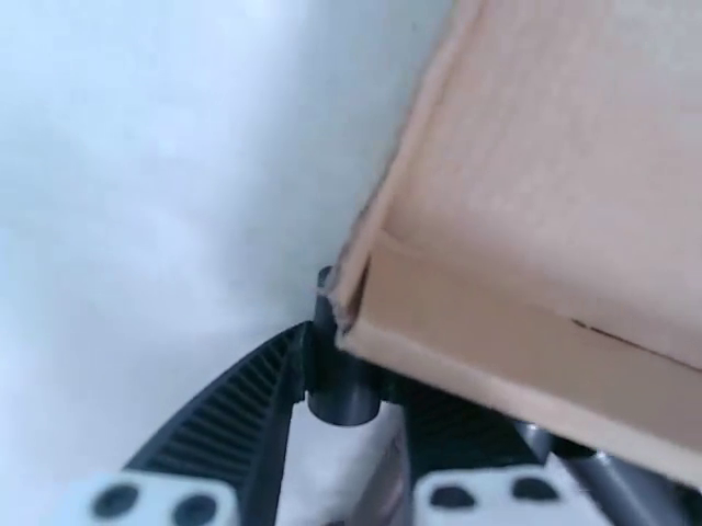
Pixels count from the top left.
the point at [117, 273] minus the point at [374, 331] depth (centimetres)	3.7
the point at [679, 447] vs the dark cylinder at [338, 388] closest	point at [679, 447]
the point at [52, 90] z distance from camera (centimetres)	10.8
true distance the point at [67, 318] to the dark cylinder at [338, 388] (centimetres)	7.2
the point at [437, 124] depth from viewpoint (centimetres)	10.7
